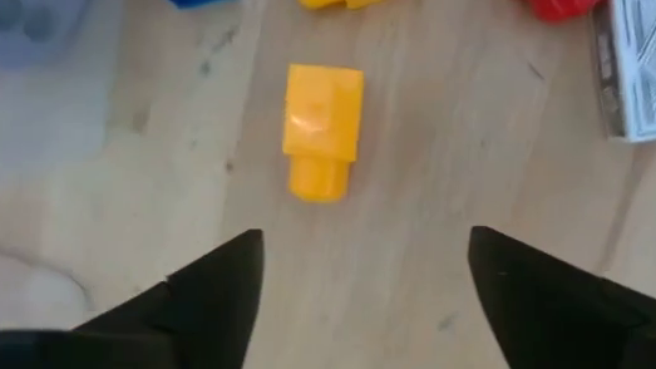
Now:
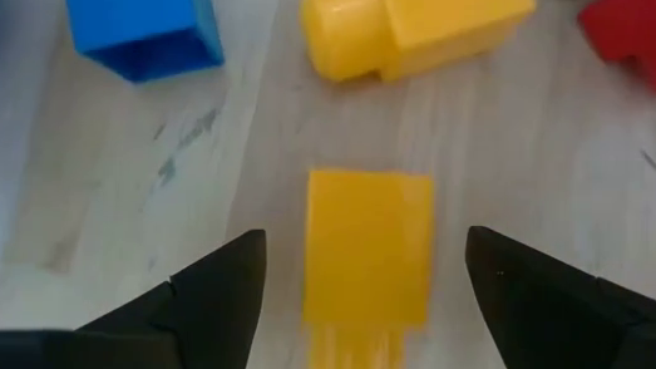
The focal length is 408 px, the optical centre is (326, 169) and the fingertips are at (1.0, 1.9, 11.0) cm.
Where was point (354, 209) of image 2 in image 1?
[313, 88]
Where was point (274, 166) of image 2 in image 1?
[273, 66]
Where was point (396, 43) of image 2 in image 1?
out of view
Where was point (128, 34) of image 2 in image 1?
out of view
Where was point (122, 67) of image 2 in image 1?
out of view
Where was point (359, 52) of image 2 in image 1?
out of view
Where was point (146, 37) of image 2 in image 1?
out of view
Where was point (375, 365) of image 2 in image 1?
[328, 179]
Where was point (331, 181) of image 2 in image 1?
[301, 72]
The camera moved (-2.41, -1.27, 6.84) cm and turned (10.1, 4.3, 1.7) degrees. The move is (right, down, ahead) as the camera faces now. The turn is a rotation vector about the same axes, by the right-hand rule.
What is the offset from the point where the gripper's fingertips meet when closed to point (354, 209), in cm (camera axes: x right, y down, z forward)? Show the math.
Same point in image 1: (313, 88)
Lens distortion: small
Corrected for the turn = (313, 88) rotated by (-10.1, -4.3, -1.7) degrees = (281, 162)
Disparity in x = 281 - 354 = -73 px
Pixels from centre = 281 - 326 = -45 px
Depth = (focal length × move right - pixels from centre × move ahead) / disparity = (408 × (-2.41) - (-45) × 6.84) / (-73) = (-983.28 - (-307.8)) / (-73) = -675.48 / (-73) = 9.3 cm
Right of the camera = (x - centre x) × depth / focal length = (354 - 326) × 9.3 / 408 = 0.6 cm
Down from the camera = (y - centre y) × depth / focal length = (209 - 169) × 9.3 / 408 = 0.9 cm
Offset = (right, down, depth) - fingertips = (0.6, 0.9, 9.3) - (1.0, 1.9, 11.0) = (-0.4, -1.0, -1.7) cm
If I closed now, would that point be between the fingertips? maybe
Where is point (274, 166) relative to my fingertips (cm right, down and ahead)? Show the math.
Same point in image 1: (273, 66)
Lens distortion: small
Corrected for the turn = (273, 66) rotated by (-10.1, -4.3, -1.7) degrees = (241, 141)
Disparity in x = 241 - 274 = -33 px
Pixels from centre = 241 - 326 = -85 px
Depth = (focal length × move right - pixels from centre × move ahead) / disparity = (408 × (-2.41) - (-85) × 6.84) / (-33) = (-983.28 - (-581.4)) / (-33) = -401.88 / (-33) = 12.2 cm
Right of the camera = (x - centre x) × depth / focal length = (274 - 326) × 12.2 / 408 = -1.6 cm
Down from the camera = (y - centre y) × depth / focal length = (166 - 169) × 12.2 / 408 = -0.1 cm
Offset = (right, down, depth) - fingertips = (-1.6, -0.1, 12.2) - (1.0, 1.9, 11.0) = (-2.6, -2.0, 1.2) cm
If I closed now, would that point be between the fingertips? no
